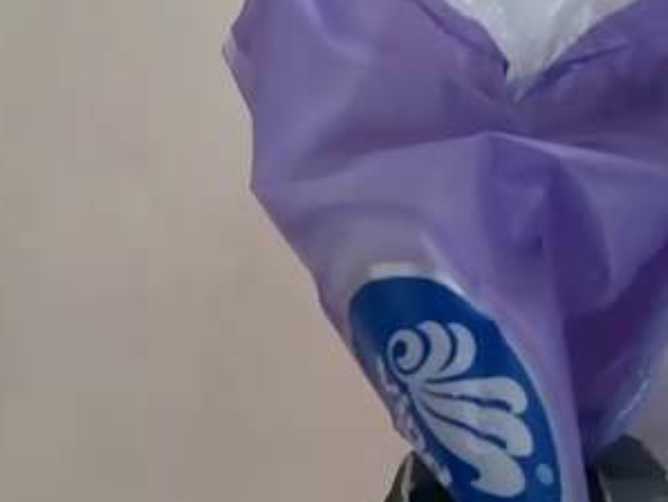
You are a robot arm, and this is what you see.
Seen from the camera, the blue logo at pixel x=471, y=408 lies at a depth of 62 mm.
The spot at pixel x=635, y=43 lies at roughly 97 mm from the camera.
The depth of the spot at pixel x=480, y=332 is 61 mm.
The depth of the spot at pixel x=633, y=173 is 79 mm.
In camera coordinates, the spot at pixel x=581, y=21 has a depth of 106 mm.
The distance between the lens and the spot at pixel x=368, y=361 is 67 mm.
